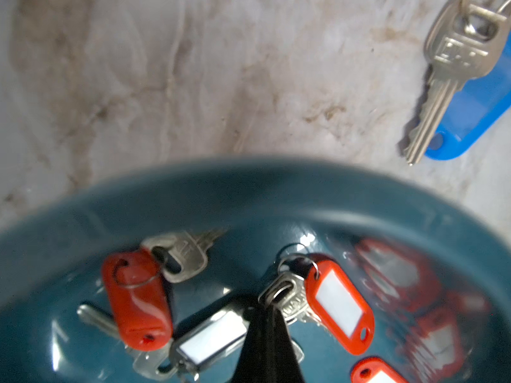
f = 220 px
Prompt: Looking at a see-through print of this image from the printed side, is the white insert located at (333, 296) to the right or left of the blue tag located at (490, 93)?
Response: left

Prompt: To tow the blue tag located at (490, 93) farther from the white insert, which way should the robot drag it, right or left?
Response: right

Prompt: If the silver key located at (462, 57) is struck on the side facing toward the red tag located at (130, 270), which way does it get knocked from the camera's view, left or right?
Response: right

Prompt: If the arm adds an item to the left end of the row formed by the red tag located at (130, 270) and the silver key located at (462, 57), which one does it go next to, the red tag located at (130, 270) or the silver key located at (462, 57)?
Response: the red tag

